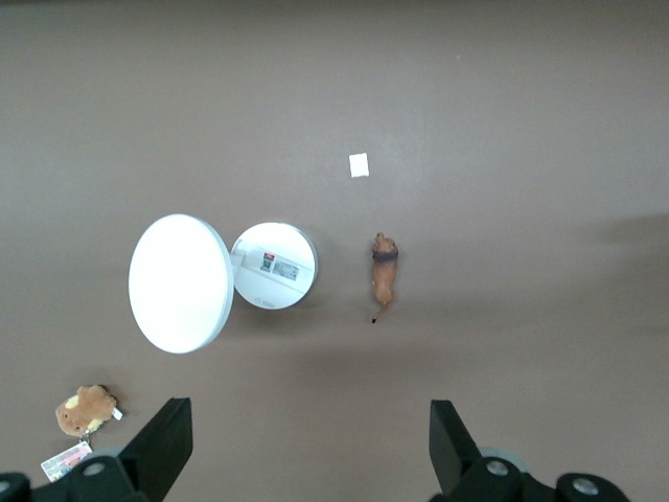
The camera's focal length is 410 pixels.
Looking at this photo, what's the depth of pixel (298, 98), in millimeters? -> about 552mm
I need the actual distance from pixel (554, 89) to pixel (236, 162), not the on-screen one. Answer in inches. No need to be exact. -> about 17in
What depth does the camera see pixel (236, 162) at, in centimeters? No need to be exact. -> about 57cm
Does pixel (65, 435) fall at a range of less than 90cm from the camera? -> yes
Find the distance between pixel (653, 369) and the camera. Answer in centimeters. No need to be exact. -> about 55cm
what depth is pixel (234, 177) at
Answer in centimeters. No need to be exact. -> about 57cm
